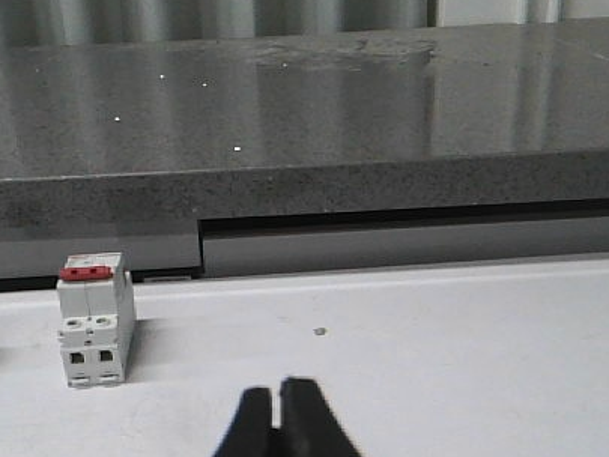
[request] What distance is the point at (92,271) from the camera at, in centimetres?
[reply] 45.4 cm
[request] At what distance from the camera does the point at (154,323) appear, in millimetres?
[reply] 530 mm
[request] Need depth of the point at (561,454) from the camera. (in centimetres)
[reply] 40.3 cm
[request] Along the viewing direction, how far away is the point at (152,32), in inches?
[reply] 41.0 in
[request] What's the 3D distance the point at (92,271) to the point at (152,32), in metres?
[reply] 0.668 m
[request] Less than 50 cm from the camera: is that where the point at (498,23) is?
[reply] No
